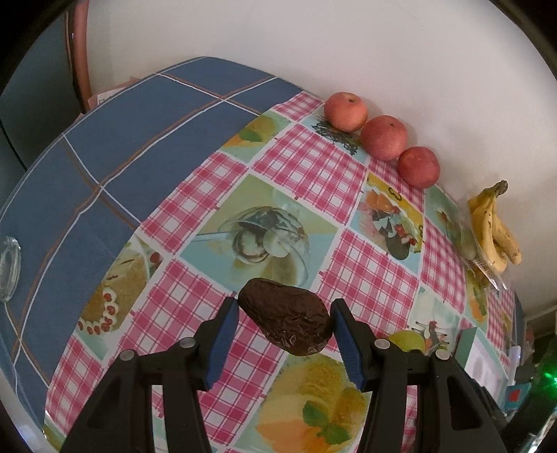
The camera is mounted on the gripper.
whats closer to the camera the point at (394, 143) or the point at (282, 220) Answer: the point at (282, 220)
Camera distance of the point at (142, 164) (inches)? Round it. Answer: about 8 inches
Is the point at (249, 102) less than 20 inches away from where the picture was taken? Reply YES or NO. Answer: YES
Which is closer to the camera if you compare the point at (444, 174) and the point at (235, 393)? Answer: the point at (235, 393)
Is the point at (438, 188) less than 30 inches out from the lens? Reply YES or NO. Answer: YES
